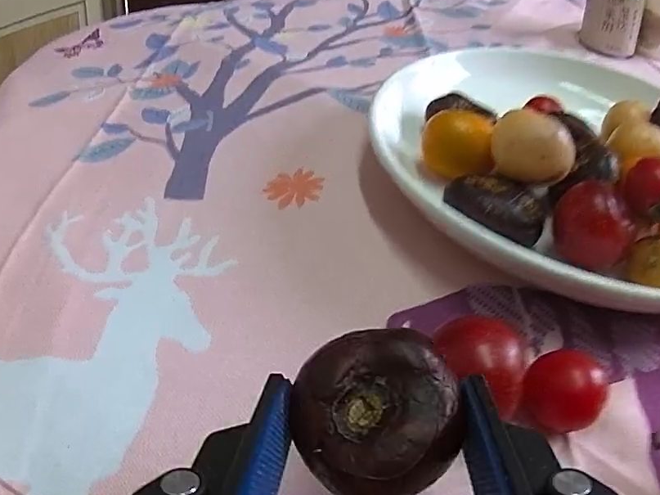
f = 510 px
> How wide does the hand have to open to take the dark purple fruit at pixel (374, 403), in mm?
roughly 39 millimeters
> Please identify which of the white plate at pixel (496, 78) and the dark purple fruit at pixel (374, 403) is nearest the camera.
the dark purple fruit
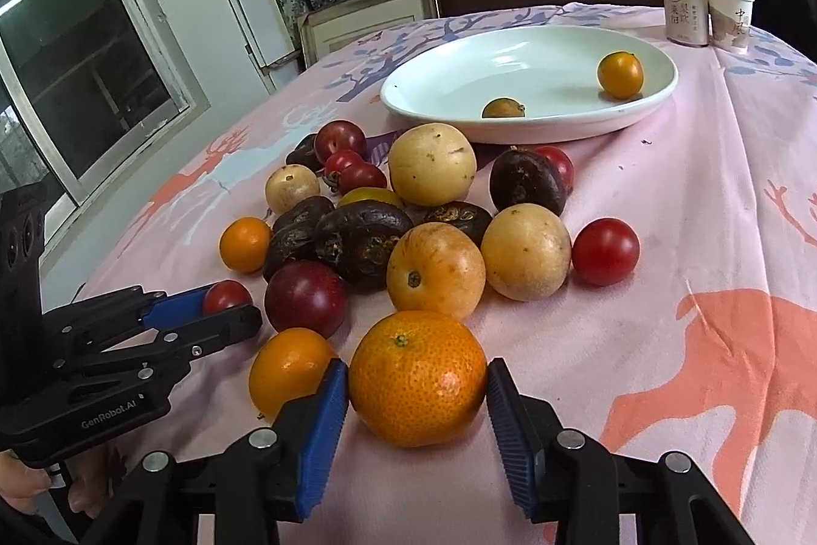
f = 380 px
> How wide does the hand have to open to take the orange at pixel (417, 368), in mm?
roughly 43 millimeters
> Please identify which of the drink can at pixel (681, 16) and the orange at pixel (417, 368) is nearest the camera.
the orange
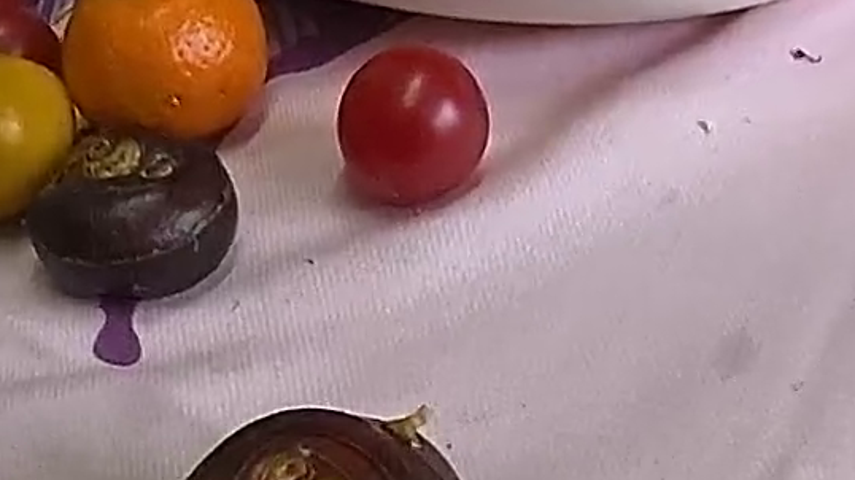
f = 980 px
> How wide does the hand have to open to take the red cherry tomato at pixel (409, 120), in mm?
roughly 29 millimeters
